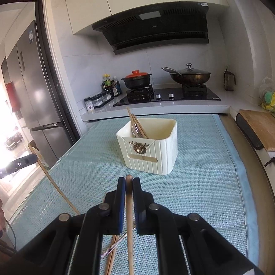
- Say the depth of the cream ribbed utensil holder at (163, 154). Use inches.
= 12.7
- Given point (161, 195) and the metal fork at (116, 244), return the one closer to the camera.
= metal fork at (116, 244)
- Find the depth of point (102, 196). Use inches.
= 13.2
